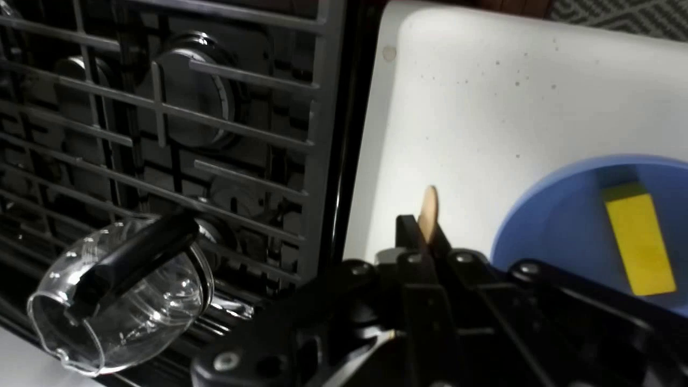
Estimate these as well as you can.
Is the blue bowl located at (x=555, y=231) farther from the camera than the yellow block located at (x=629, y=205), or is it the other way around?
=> The blue bowl
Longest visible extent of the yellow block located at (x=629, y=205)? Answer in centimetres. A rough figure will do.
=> 8 cm
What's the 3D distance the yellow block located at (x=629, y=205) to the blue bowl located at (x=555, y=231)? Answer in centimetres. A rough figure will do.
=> 6 cm
